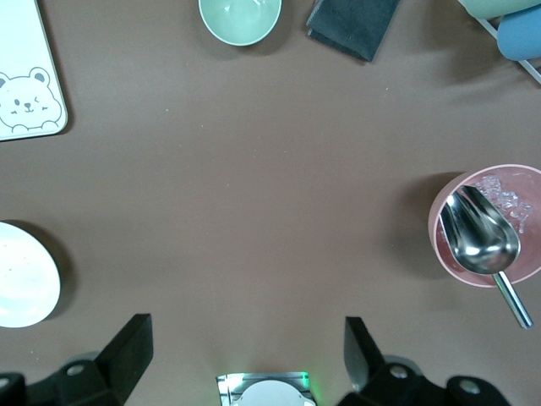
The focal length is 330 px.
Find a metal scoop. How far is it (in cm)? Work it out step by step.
Pixel: (483, 241)
Edges: (478, 273), (517, 235)
Size in pixels = √((517 − 478)² + (273 − 235)²) = 54 px
Physical size ≈ 8.5 cm
Depth = focal length × physical size / size in pixels = 330 × 8.5 / 54 = 51.9 cm
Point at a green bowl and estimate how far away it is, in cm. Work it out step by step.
Pixel: (239, 23)
Edges: (204, 22), (275, 22)
Size in pixels = 275 − 204 = 71 px
Physical size ≈ 11.0 cm
Depth = focal length × physical size / size in pixels = 330 × 11.0 / 71 = 51.1 cm
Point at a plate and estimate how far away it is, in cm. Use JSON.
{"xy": [29, 272], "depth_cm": 64.5}
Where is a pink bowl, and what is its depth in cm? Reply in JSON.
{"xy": [521, 179], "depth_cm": 52.9}
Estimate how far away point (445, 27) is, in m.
0.517
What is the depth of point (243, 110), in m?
0.562
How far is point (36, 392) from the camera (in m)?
0.102
